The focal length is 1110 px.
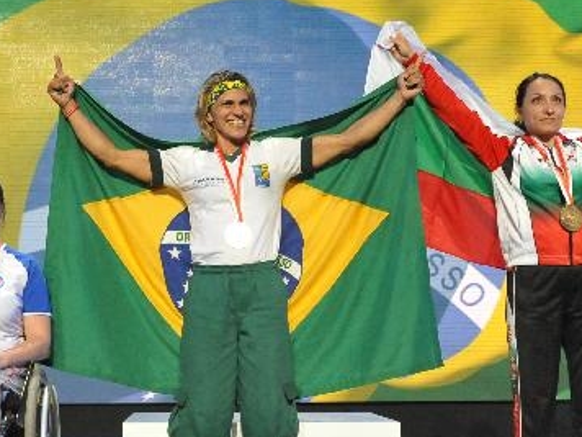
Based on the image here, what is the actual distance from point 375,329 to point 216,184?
0.78 metres

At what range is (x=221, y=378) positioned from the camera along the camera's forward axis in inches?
132

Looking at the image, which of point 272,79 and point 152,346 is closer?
point 152,346

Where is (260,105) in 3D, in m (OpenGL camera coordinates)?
(-0.17, 0.61, -5.96)

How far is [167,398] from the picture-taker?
5.87m

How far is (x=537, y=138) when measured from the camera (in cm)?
353

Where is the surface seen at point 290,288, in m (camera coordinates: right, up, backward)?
(0.00, -0.24, -3.79)

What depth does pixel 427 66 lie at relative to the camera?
3.75 meters

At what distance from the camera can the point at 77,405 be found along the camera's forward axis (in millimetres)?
5749

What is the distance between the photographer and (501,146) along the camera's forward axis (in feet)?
11.8

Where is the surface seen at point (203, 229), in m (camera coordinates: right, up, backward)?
(-0.27, -0.04, -3.44)

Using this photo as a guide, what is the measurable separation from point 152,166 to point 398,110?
2.78 feet

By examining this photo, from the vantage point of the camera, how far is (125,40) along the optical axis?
591 centimetres

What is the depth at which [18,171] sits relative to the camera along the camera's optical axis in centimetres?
580

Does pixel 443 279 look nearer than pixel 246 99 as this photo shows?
No

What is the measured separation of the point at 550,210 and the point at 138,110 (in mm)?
2982

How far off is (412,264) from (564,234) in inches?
22.8

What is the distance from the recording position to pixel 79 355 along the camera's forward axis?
3624 millimetres

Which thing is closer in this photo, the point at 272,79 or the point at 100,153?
the point at 100,153

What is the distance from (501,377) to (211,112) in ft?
9.92

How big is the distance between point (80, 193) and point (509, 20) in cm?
323
